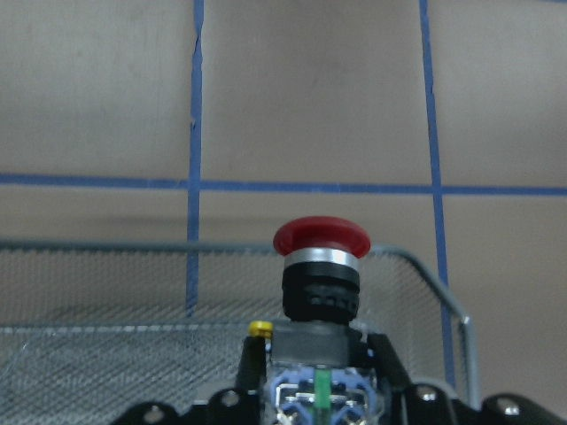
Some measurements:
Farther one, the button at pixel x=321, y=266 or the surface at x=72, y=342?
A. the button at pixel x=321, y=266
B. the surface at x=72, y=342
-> B
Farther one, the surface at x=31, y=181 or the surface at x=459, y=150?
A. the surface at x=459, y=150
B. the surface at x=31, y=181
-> A
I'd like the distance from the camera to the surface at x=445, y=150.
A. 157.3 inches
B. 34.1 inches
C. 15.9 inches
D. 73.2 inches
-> C
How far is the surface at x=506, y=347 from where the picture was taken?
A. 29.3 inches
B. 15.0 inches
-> B
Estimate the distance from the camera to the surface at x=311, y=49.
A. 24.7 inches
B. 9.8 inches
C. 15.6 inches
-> C
